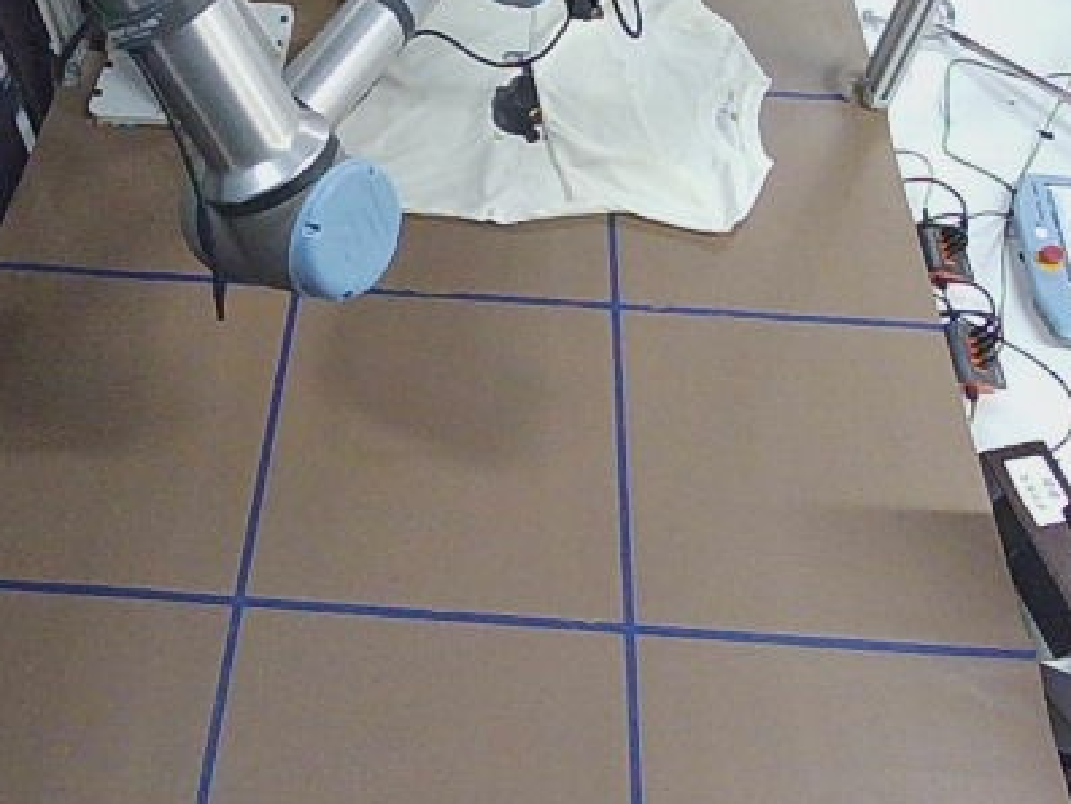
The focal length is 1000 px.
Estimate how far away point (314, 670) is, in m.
0.982
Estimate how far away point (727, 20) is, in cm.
154.8
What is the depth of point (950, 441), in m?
1.131
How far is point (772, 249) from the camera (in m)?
1.293
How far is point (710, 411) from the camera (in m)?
1.152
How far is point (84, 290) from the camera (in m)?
1.250
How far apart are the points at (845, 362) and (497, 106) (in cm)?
59.5
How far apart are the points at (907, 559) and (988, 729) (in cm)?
17.3
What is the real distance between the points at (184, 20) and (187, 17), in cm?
0.3
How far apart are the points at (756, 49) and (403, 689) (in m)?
1.078
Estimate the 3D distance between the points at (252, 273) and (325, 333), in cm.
38.1
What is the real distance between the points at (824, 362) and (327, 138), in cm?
71.6
